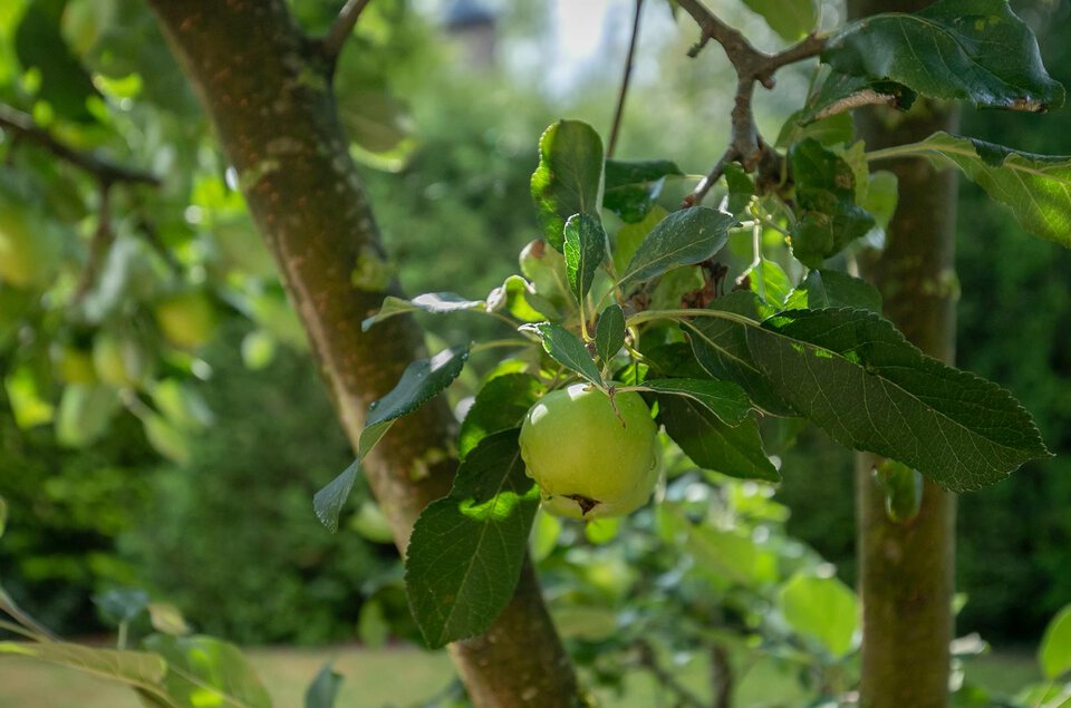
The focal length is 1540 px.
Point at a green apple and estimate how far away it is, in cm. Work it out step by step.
Location: (590, 452)
Opposite edges: (528, 411), (650, 491)
Size in pixels = √((650 - 528)² + (491 - 411)²) = 146 px
True size ≈ 5.5 cm
Depth = focal length × true size / size in pixels = 1540 × 5.5 / 146 = 58.0 cm
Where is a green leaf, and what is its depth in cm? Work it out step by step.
Location: (895, 396)
Opposite edges: (748, 329), (1044, 456)
Size in pixels = √((1044 - 748)² + (456 - 329)²) = 322 px
True size ≈ 11.9 cm
Depth = focal length × true size / size in pixels = 1540 × 11.9 / 322 = 56.9 cm
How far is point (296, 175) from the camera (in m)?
0.740
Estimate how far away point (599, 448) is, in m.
0.572
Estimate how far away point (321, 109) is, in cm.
75.6
